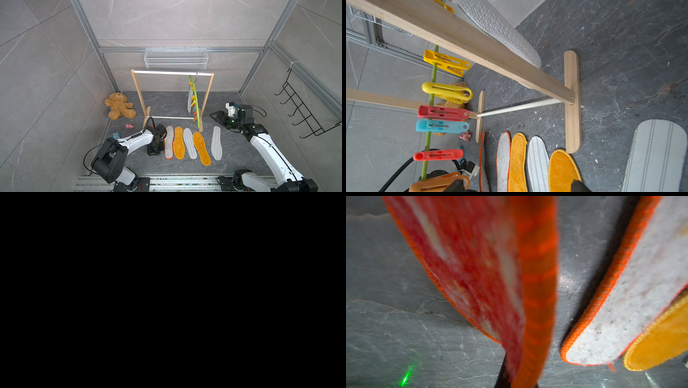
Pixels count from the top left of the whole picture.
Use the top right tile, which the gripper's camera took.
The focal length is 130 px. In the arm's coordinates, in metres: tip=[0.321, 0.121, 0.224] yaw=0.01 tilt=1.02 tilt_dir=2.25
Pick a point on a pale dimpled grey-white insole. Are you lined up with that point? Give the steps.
Pale dimpled grey-white insole: pixel (501, 33)
Spot straight below the gripper: (599, 165)
Error right in the image ≈ -0.101 m
Error up in the image ≈ 0.239 m
Image right, in the arm's axes = (cos(yaw), sin(yaw)) = (cos(0.01), sin(0.01)) = (1.000, 0.010)
Image up, in the arm's axes = (-sin(yaw), cos(yaw)) = (-0.010, 1.000)
Move = error right × image right + error up × image up = -0.101 × (1.000, 0.010) + 0.239 × (-0.010, 1.000) = (-0.103, 0.238) m
New position = tip + move = (0.321, 0.121) + (-0.103, 0.238) = (0.218, 0.359) m
Distance to move = √((-0.103)² + 0.238²) = 0.259 m
Lined up (within 0.02 m)? 0.259 ≥ 0.02, so no
